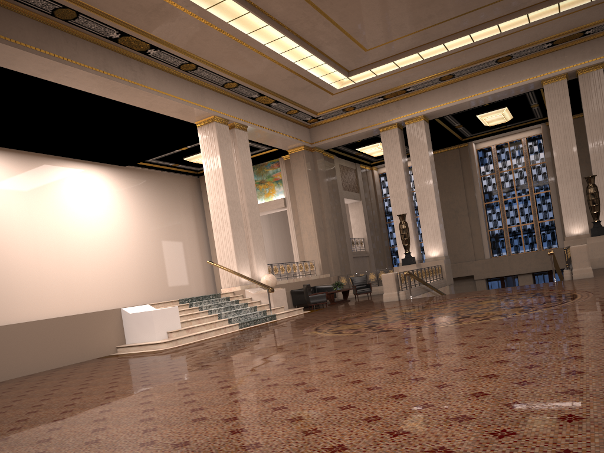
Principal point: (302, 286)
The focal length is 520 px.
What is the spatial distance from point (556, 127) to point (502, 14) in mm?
4601

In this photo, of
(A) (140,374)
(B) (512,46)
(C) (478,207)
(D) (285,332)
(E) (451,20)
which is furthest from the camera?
(C) (478,207)

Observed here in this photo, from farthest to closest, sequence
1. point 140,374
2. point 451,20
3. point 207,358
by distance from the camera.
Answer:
point 451,20 > point 207,358 > point 140,374

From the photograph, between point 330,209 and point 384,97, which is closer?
point 384,97

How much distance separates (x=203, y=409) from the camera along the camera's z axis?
173 inches

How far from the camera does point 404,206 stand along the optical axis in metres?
19.9

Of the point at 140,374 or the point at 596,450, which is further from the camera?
the point at 140,374

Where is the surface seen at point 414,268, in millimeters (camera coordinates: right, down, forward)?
(3944, -614, 18240)

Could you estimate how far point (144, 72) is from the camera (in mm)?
13343

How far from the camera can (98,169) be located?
743 inches

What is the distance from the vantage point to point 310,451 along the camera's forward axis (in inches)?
113

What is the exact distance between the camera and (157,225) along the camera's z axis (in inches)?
832

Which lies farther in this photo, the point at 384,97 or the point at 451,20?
the point at 384,97

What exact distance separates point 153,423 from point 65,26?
10.6 metres

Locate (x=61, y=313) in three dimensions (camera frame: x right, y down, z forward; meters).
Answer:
(-7.81, 0.89, 16.84)

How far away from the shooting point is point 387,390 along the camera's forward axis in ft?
13.3

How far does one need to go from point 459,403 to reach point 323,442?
983 millimetres

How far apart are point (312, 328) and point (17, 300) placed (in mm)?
10286

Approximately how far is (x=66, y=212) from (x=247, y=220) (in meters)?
6.19

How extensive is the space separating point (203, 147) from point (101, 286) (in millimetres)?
6300

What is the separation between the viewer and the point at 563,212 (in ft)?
56.8

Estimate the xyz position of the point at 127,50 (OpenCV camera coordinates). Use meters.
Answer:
(-4.30, -5.82, 12.82)

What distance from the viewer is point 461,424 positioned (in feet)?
9.65
